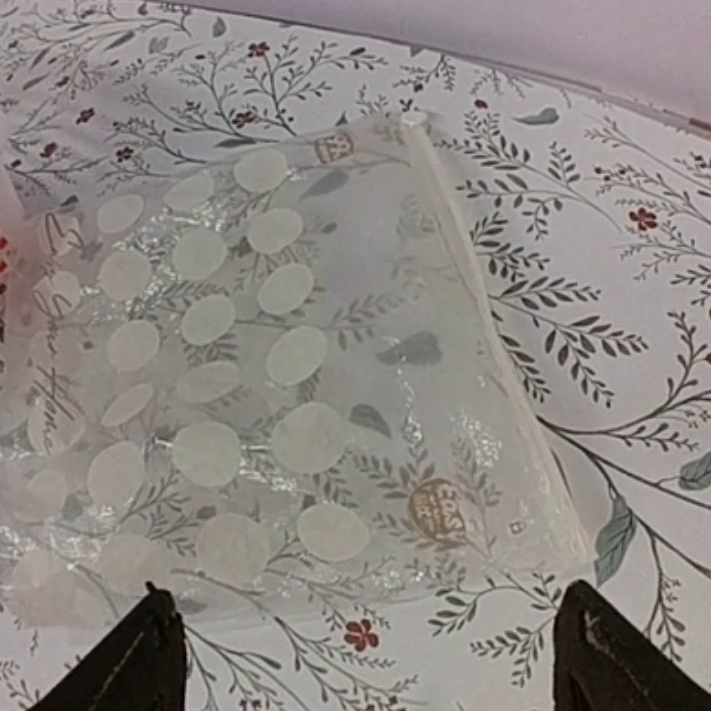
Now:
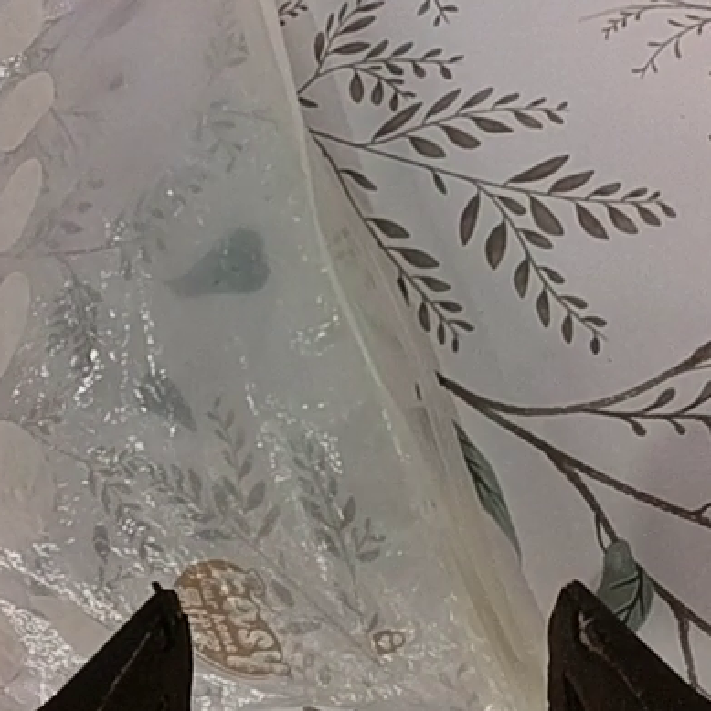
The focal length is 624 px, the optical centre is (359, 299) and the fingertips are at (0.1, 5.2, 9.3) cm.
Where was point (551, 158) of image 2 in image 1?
[591, 316]
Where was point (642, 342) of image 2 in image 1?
[630, 404]
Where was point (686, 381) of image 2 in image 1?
[650, 422]
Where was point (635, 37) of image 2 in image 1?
[636, 260]
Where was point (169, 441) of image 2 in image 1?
[398, 430]
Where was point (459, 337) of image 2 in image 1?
[544, 396]
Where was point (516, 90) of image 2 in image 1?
[576, 280]
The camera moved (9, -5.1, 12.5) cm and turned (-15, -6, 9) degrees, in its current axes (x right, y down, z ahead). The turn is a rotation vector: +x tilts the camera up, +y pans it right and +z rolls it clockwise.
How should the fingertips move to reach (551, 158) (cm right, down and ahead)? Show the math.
In image 1: (591, 316)
Lens distortion: too large to triangulate
Depth ~ 14.0 cm
Right of the camera ~ 4.5 cm
Down from the camera ~ -3.3 cm
From the fingertips = (right, down, depth) - fingertips = (4.5, -3.3, 14.0) - (0.1, 5.2, 9.3) = (4.4, -8.5, 4.7) cm
If I closed now, would that point be between the fingertips? no
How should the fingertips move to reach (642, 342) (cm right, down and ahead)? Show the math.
In image 1: (630, 404)
Lens distortion: noticeable, but triangulation still works here
Without the rotation = (630, 404) rotated by (15, 6, -9) degrees = (712, 190)
Shift in y = 190 - 342 = -152 px
Pixels from centre = 190 - 299 = -109 px
Depth = (focal length * move down - pixels from centre * move ahead) / shift = (624 * (-5.1) - (-109) * 12.5) / (-152) = (-3182.4 - (-1362.5)) / (-152) = -1819.9 / (-152) = 12.0 cm
Right of the camera ~ 5.9 cm
Down from the camera ~ 0.9 cm
From the fingertips = (right, down, depth) - fingertips = (5.9, 0.9, 12.0) - (0.1, 5.2, 9.3) = (5.8, -4.3, 2.7) cm
If I closed now, would that point be between the fingertips? no
